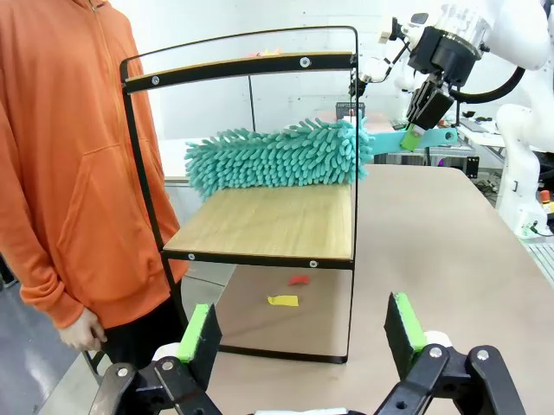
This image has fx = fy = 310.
From the lens, the person at pixel <70, 156> is about 38.7 cm away.
The duster at pixel <277, 157> lies at roughly 45.8 cm from the camera.
The distance from the camera to the spot at pixel <83, 364> is 120.0 cm.
